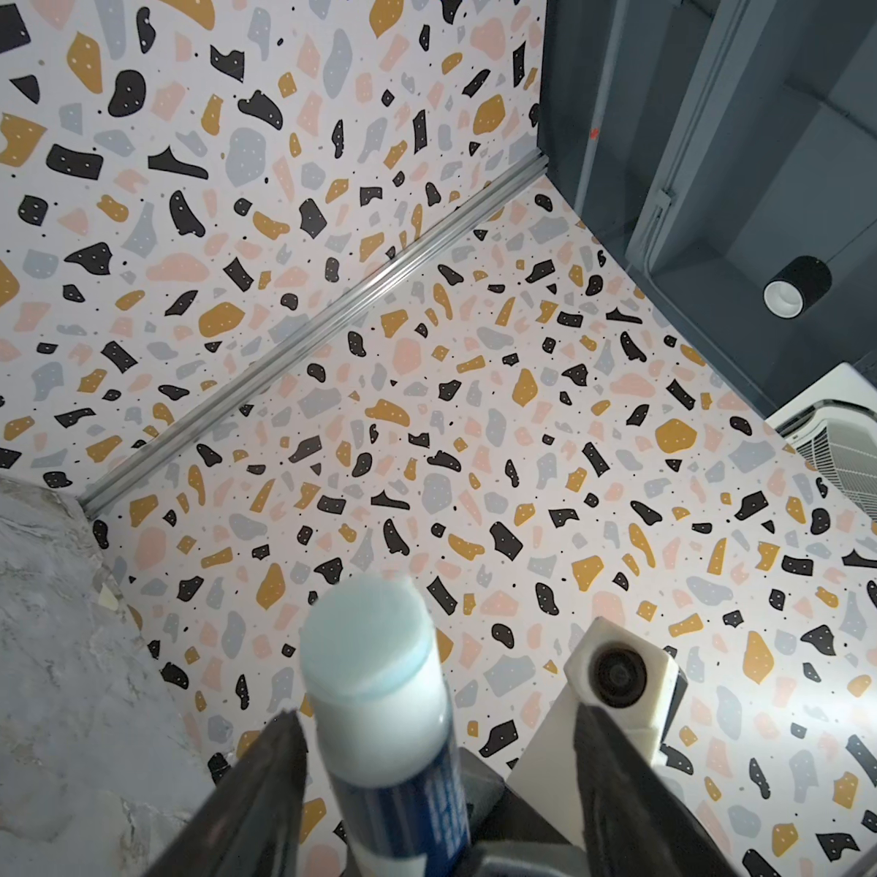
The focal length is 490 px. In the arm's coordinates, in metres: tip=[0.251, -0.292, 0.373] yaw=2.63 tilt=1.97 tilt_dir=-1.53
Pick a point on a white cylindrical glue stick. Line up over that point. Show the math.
White cylindrical glue stick: pixel (376, 689)
Going straight down, the gripper lands at: (415, 769)
Offset right in the image ≈ -0.017 m
Offset up in the image ≈ -0.020 m, ignoring height (the point only appears above the landing spot because of the viewpoint)
Image right, in the arm's axes = (cos(yaw), sin(yaw)) = (cos(2.63), sin(2.63)) = (-0.872, 0.490)
Image up, in the arm's axes = (-sin(yaw), cos(yaw)) = (-0.490, -0.872)
Move = offset right × image right + offset up × image up = -0.017 × (-0.872, 0.490) + (-0.020) × (-0.490, -0.872) = (0.025, 0.009) m
New position = tip + move = (0.251, -0.292) + (0.025, 0.009) = (0.276, -0.283) m
Distance to move = √(0.025² + 0.009²) = 0.027 m
Lined up before the move (within 0.02 m)? 0.027 ≥ 0.02, so no
